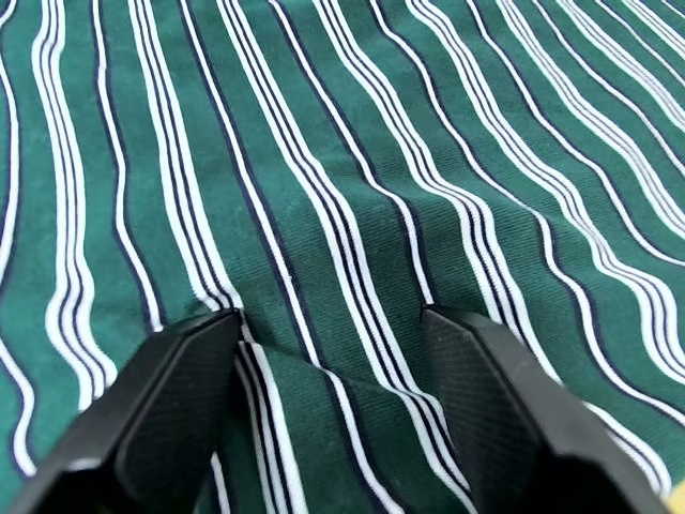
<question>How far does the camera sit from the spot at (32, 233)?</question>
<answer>Roughly 0.104 m.</answer>
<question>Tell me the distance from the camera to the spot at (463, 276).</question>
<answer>Around 0.104 m.</answer>
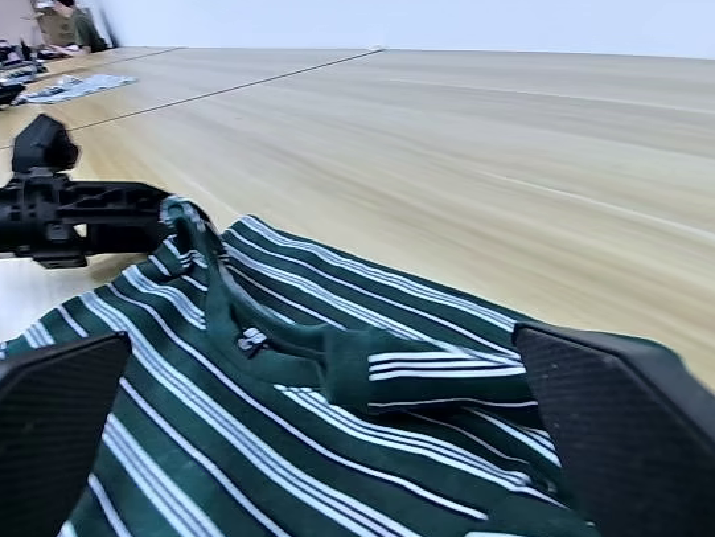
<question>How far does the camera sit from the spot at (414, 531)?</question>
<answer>Roughly 0.138 m.</answer>
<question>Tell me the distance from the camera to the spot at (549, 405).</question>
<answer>Around 0.085 m.</answer>
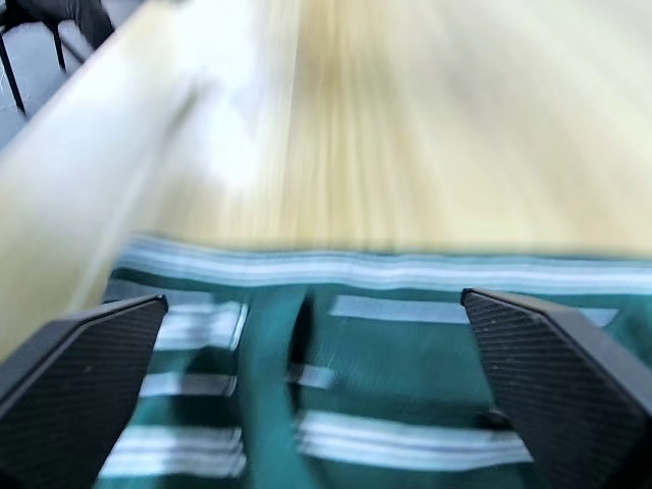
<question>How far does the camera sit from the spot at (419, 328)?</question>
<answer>Roughly 0.116 m.</answer>
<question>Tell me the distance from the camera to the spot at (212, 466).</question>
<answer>Around 0.096 m.</answer>
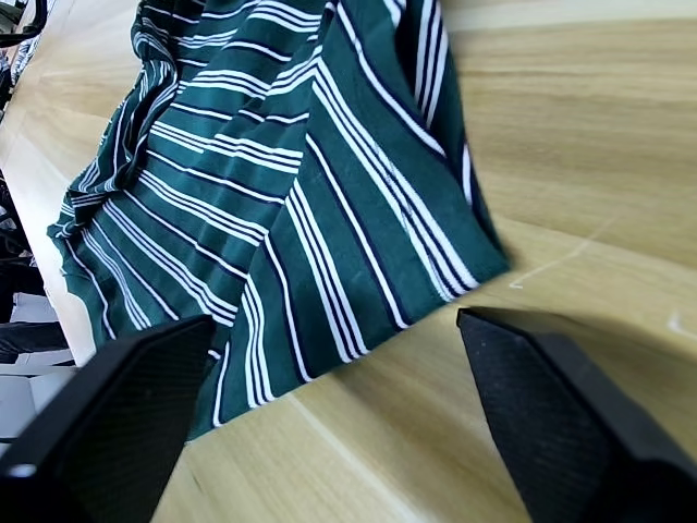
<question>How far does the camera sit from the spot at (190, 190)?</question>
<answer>Roughly 0.199 m.</answer>
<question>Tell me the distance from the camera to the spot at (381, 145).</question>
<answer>Around 0.116 m.</answer>
